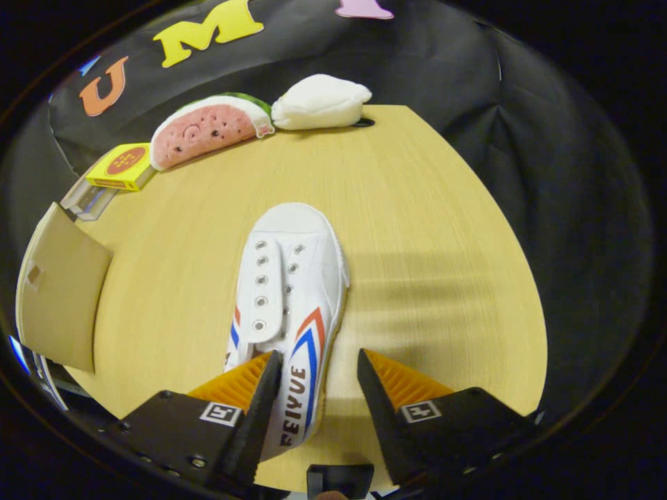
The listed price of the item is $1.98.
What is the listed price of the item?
$1.98

What's the distance to the pale wooden table @ (428, 229) from the camera position? Tell me briefly.
It's about 8.0 in away.

Estimate the distance from the camera to point (350, 354). Tell me briefly.
That's 5.8 in.

State how much farther from the camera the plush watermelon slice @ (209, 128) is than point (289, 369). Tell me briefly.
Close to 8.2 in.

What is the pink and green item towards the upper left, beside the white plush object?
A plush watermelon slice

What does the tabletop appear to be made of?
Light-coloured wood

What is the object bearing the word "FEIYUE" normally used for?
Wearing on the foot

